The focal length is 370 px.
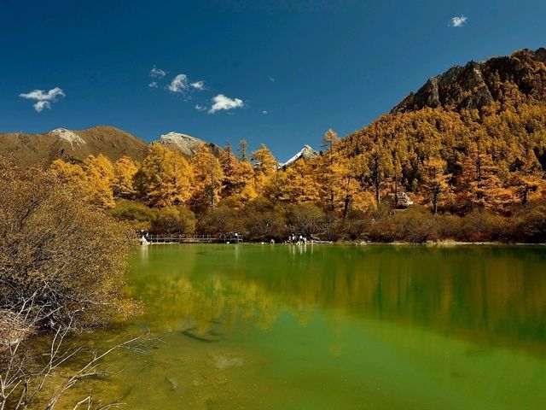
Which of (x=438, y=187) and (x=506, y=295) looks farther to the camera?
(x=438, y=187)

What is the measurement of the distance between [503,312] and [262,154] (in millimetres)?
55513

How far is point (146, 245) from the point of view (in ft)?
144

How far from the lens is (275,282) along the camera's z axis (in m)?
18.9

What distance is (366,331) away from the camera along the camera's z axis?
10.9 metres

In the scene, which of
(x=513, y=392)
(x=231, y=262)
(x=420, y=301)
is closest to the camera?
(x=513, y=392)

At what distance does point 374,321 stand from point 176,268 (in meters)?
15.2

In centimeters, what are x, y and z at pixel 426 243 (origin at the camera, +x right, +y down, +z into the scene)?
(1828, 453, 4431)

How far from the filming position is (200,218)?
170ft

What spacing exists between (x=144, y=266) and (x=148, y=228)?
2398 centimetres

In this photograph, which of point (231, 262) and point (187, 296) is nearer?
point (187, 296)

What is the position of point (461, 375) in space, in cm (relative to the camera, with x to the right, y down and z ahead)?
(395, 358, 780)

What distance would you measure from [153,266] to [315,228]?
26954 mm

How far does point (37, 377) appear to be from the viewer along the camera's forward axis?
24.3ft

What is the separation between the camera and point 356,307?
551 inches

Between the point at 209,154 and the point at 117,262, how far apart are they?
49758 mm

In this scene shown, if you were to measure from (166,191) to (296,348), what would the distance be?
45679mm

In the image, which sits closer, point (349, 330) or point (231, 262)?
point (349, 330)

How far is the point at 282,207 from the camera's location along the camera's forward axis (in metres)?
49.6

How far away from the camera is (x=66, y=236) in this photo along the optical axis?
9.71 metres

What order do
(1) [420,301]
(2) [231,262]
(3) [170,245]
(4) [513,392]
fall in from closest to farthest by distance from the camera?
1. (4) [513,392]
2. (1) [420,301]
3. (2) [231,262]
4. (3) [170,245]

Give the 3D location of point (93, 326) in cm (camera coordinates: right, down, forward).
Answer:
(-513, 347, 1061)

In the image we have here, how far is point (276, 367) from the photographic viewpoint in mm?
8180
